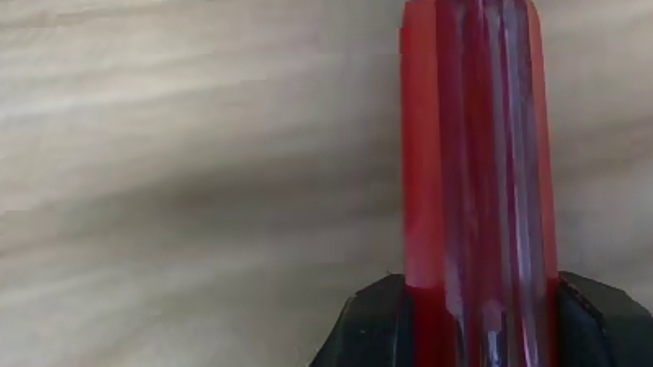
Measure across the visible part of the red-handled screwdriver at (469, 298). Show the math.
Actual size: about 2.0 cm
Opposite edges: (414, 301), (556, 295)
Size in the image = sqrt((556 - 414)^2 + (301 - 295)^2) = 142 px
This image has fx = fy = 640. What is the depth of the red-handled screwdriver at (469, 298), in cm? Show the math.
Depth = focal length * actual size / size in the image = 640 * 2.0 / 142 = 9.0 cm
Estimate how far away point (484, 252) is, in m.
0.088
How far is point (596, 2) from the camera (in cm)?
12.1
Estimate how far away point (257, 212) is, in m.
0.110
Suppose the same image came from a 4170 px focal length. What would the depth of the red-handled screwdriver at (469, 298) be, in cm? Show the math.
Depth = focal length * actual size / size in the image = 4170 * 2.0 / 142 = 58.7 cm
